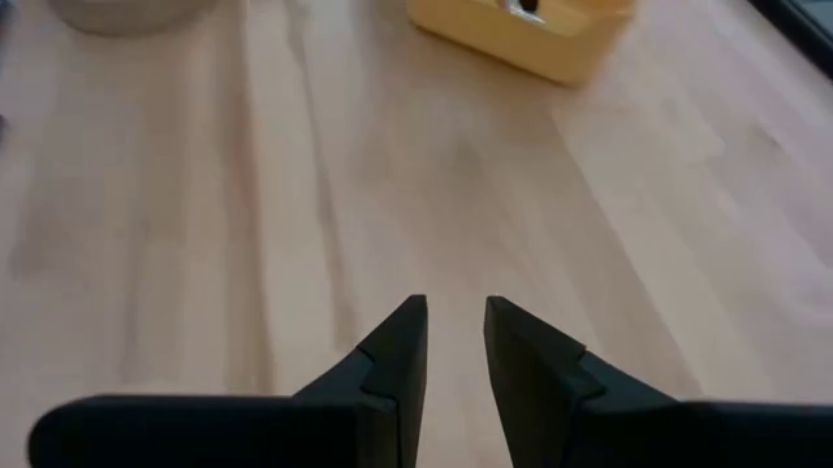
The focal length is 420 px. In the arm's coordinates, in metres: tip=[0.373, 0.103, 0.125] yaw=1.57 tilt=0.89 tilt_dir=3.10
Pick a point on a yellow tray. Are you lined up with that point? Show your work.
Yellow tray: at (553, 43)
Going straight down, the gripper lands at: (427, 394)
Gap right in the picture ≈ 0.101 m
Gap up in the picture ≈ 0.258 m
Picture right, in the arm's axes = (cos(yaw), sin(yaw)) = (cos(1.57), sin(1.57)) = (0.001, 1.000)
Picture up, in the arm's axes = (-sin(yaw), cos(yaw)) = (-1.000, 0.001)
Move = gap right · picture right + gap up · picture up = 0.101 · (0.001, 1.000) + 0.258 · (-1.000, 0.001) = (-0.258, 0.101) m
New position = tip + move = (0.373, 0.103) + (-0.258, 0.101) = (0.115, 0.204) m
Distance to move = √((-0.258)² + 0.101²) = 0.277 m
Lined up (within 0.02 m)? 0.277 ≥ 0.02, so no
